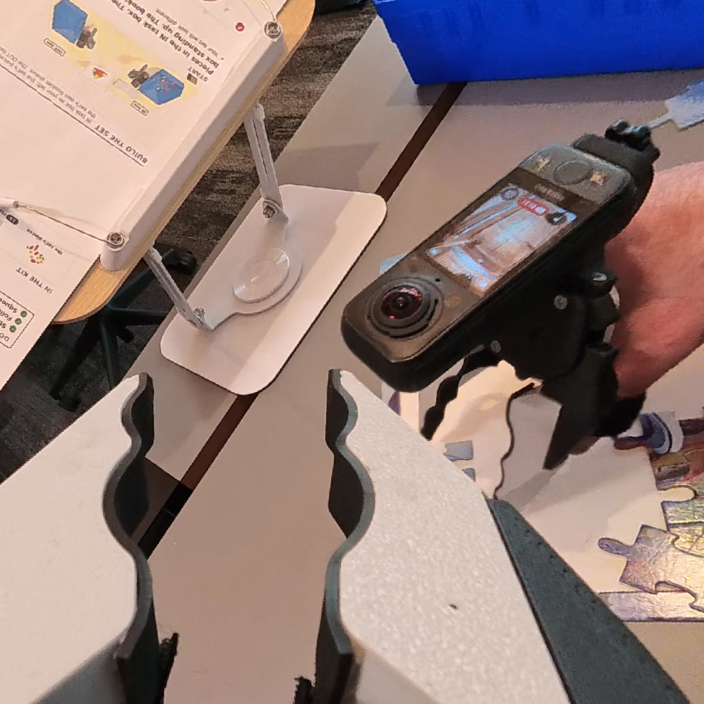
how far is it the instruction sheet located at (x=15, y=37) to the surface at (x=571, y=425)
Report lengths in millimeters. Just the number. 440
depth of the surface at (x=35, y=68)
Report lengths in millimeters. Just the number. 404
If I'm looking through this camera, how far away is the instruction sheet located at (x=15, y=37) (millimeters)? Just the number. 403
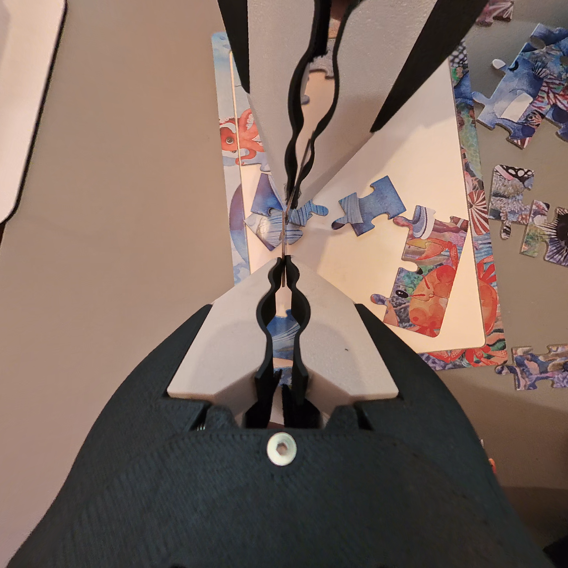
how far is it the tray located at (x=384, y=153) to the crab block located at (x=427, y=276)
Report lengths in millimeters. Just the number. 110
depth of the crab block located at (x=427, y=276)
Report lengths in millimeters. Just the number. 198
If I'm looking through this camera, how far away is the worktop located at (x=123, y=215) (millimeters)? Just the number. 199
